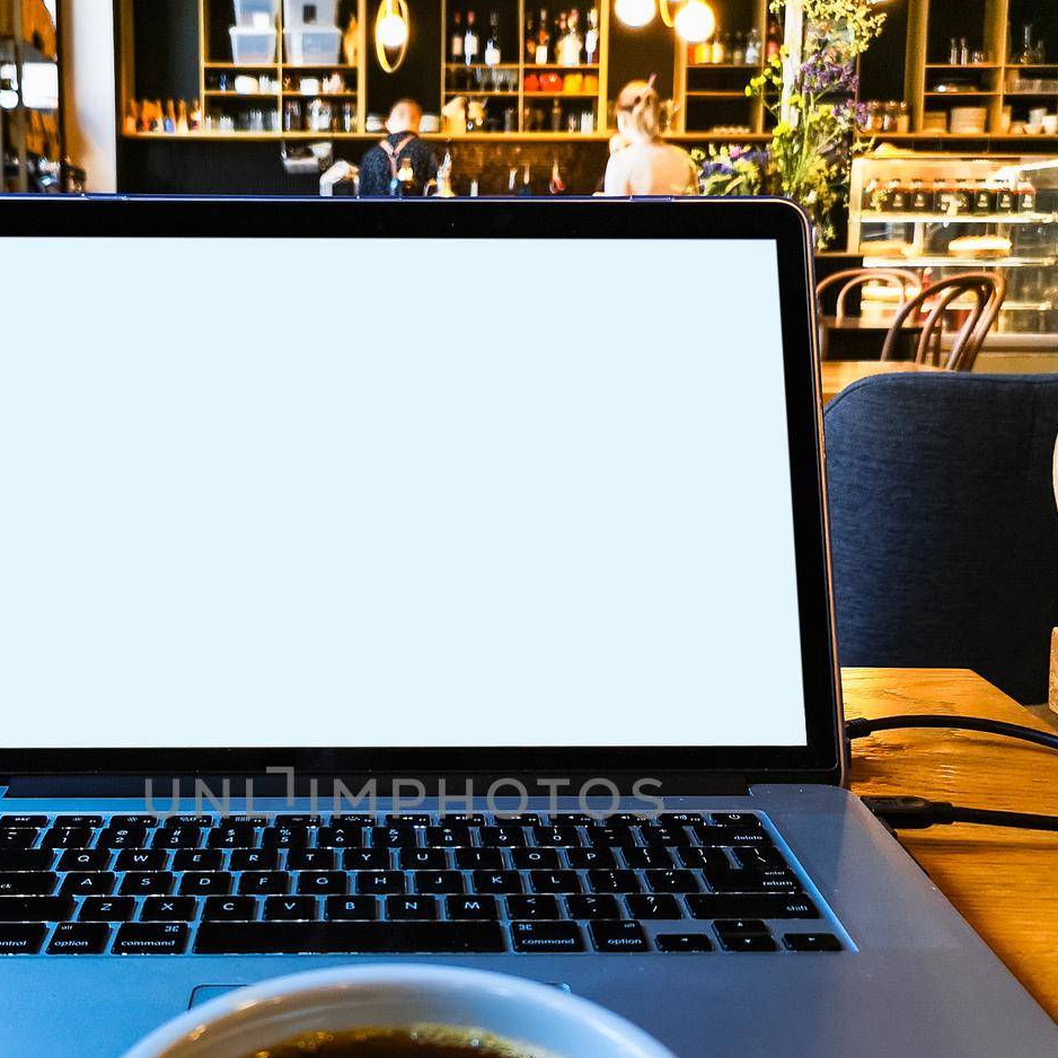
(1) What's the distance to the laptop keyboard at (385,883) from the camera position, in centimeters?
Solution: Approximately 69.8 cm.
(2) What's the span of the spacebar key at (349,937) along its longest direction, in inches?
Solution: Approximately 3.7 in.
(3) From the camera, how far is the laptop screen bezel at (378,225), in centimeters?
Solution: Approximately 80.4 cm.
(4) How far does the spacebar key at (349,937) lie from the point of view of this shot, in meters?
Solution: Approximately 0.663 m.
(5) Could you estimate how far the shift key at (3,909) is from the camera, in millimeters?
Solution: Approximately 677 mm.
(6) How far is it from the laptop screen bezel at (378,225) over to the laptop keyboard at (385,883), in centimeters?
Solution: Approximately 26.4 cm.
